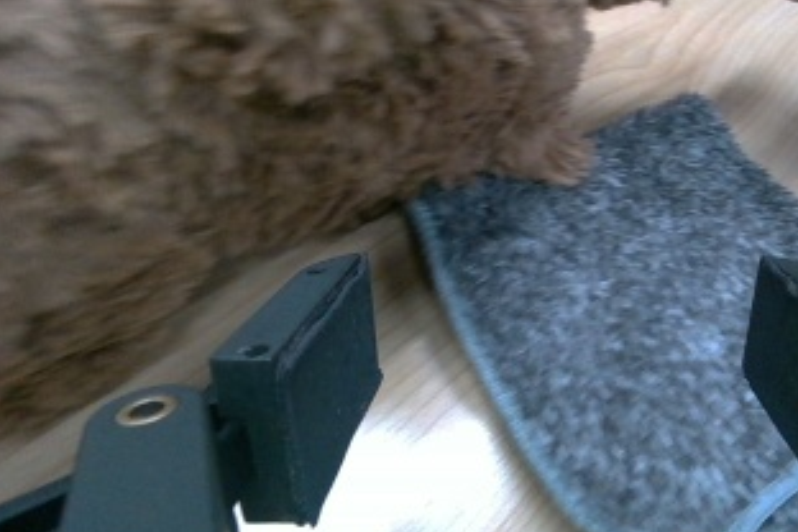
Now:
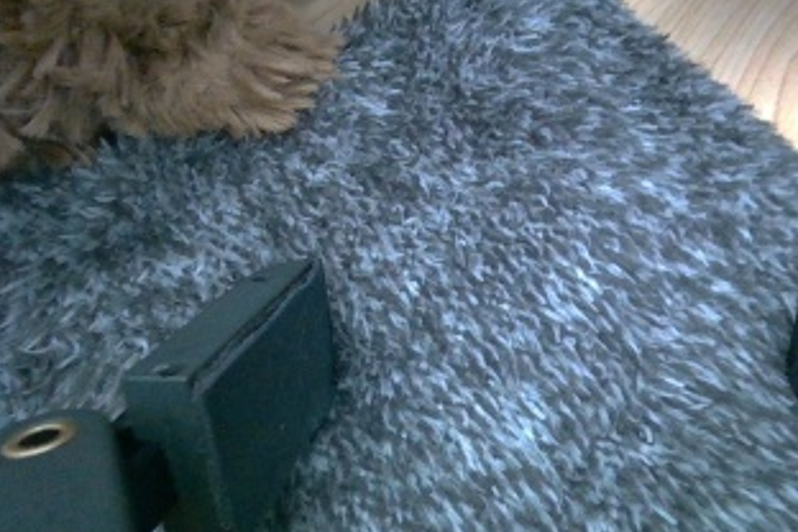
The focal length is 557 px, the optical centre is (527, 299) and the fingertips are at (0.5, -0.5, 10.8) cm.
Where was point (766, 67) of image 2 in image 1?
out of view
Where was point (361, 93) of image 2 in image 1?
[604, 173]
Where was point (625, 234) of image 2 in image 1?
[753, 264]
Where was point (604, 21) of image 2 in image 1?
[731, 157]
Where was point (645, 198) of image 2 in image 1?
[760, 249]
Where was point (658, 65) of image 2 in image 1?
[762, 184]
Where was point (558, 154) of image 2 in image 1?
[716, 220]
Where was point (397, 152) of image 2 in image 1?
[631, 205]
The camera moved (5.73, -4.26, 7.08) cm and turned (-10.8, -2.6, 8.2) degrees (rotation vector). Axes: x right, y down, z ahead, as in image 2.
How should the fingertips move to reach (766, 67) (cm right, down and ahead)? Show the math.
Same point in image 1: out of view, so can't triangulate
Depth by eye ≈ 14.4 cm
Right of the camera = (x - centre x) × depth / focal length = (766 - 527) × 14.4 / 557 = 6.2 cm
Down from the camera = (y - centre y) × depth / focal length = (67 - 299) × 14.4 / 557 = -6.0 cm
Offset = (right, down, depth) - fingertips = (6.2, -6.0, 14.4) - (0.5, -0.5, 10.8) = (5.7, -5.5, 3.6) cm
If I closed now, would that point be between the fingertips? no
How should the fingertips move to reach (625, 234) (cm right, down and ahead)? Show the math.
Same point in image 1: (753, 264)
Lens distortion: small
With the camera's turn undone = (753, 264) rotated by (10.8, 2.6, -8.2) degrees = (776, 118)
Shift in x = 776 - 625 = 151 px
Pixels from centre = 776 - 527 = 249 px
Depth = (focal length × move right - pixels from centre × move ahead) / shift = (557 × 5.73 - 249 × 7.08) / 151 = (3191.61 - 1762.92) / 151 = 1428.69 / 151 = 9.5 cm
Right of the camera = (x - centre x) × depth / focal length = (625 - 527) × 9.5 / 557 = 1.7 cm
Down from the camera = (y - centre y) × depth / focal length = (234 - 299) × 9.5 / 557 = -1.1 cm
Offset = (right, down, depth) - fingertips = (1.7, -1.1, 9.5) - (0.5, -0.5, 10.8) = (1.2, -0.6, -1.3) cm
If I closed now, would that point be between the fingertips? maybe
